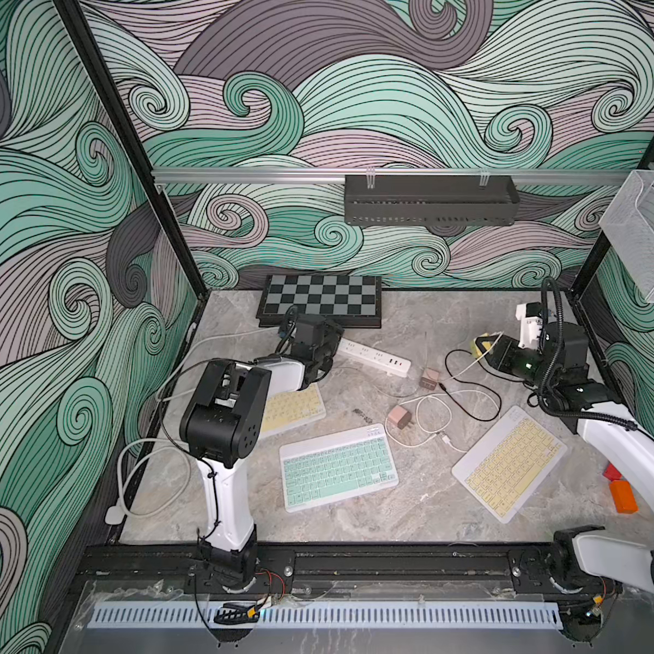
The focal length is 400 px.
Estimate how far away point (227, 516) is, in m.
0.60
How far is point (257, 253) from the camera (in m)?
1.15
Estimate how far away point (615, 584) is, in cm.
73.2
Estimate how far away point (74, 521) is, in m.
0.75
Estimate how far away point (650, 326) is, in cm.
96.5
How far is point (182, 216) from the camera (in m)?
1.08
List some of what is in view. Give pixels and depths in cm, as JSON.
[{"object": "green wireless keyboard", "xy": [329, 468], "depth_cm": 88.0}, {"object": "black charging cable", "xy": [455, 350], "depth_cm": 108.6}, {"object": "yellow charger adapter", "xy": [476, 353], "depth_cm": 82.5}, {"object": "pink charger adapter", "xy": [399, 416], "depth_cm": 94.3}, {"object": "white slotted cable duct", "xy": [145, 615], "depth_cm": 71.2}, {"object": "black base rail", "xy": [310, 568], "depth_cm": 76.5}]
